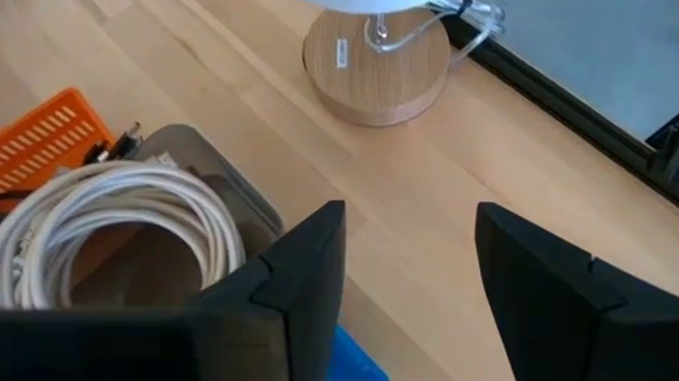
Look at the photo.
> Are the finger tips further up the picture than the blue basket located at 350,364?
Yes.
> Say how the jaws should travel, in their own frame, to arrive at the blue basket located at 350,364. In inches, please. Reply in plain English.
To get to the blue basket located at 350,364: 1.0 inches left, 7.4 inches down and 5.1 inches forward.
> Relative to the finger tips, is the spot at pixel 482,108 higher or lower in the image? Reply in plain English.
In the image, the spot at pixel 482,108 appears higher than the finger tips.
